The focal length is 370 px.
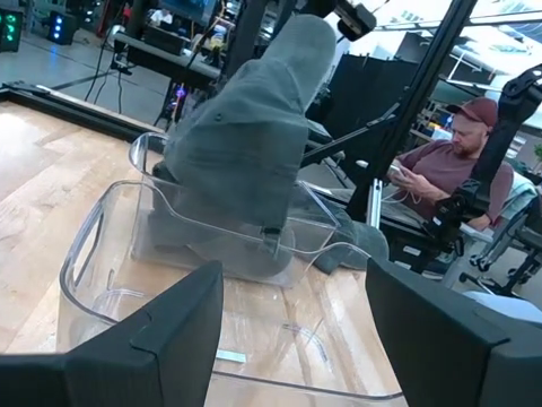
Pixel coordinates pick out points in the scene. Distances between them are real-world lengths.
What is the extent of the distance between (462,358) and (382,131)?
0.769 meters

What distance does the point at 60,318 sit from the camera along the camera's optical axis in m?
0.278

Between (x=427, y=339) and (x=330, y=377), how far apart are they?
12.21 inches

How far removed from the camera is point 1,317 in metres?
0.265

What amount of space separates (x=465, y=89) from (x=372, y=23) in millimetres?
4146

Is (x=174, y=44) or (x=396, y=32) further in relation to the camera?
(x=396, y=32)

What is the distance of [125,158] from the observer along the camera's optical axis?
633mm

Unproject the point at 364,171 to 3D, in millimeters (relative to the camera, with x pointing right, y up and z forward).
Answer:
(200, 69, 798)

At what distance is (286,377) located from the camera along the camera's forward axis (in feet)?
1.077

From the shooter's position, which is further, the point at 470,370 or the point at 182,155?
the point at 182,155

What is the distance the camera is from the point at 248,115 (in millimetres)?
325

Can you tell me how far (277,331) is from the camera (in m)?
0.380

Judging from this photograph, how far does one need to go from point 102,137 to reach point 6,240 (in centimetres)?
38.3

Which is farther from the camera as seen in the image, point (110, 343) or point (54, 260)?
point (54, 260)

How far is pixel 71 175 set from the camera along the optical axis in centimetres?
49.9

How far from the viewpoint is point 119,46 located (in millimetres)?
1109

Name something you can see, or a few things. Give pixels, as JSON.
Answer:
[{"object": "seated person", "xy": [447, 158]}]

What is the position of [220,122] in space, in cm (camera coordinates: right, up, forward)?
(-4.5, 7.2, 32.5)
